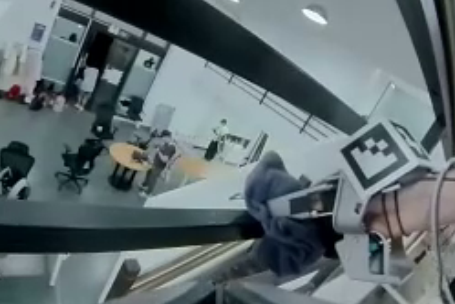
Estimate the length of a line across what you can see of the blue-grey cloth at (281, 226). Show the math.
Physical span ~ 17.2 cm
Edges: (262, 155), (295, 275)
Span in the image = sqrt((295 - 262)**2 + (275 - 155)**2) = 124 px
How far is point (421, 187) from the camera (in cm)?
25.2
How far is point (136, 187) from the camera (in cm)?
649.5
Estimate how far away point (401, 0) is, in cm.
32.1
